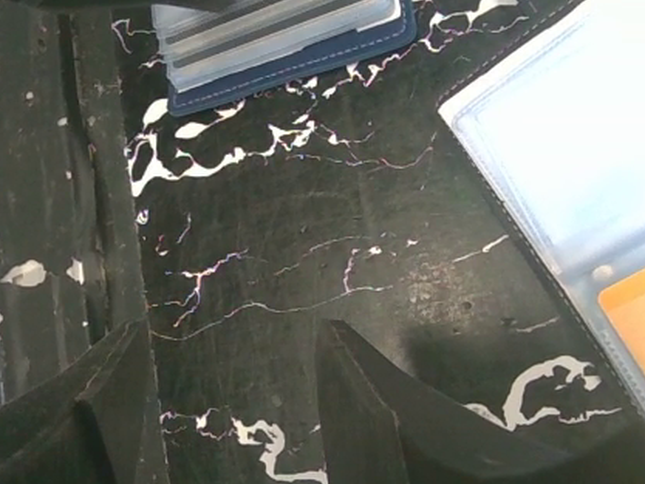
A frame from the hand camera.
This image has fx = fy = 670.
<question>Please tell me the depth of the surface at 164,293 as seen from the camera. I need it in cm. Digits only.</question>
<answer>27.5</answer>
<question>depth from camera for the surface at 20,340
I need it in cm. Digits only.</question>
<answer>31.0</answer>
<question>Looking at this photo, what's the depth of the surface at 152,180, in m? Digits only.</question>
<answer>0.283</answer>
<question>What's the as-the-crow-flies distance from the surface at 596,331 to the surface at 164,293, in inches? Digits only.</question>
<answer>6.4</answer>
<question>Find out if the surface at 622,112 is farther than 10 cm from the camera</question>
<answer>Yep.</answer>
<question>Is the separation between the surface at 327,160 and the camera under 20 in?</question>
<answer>Yep.</answer>
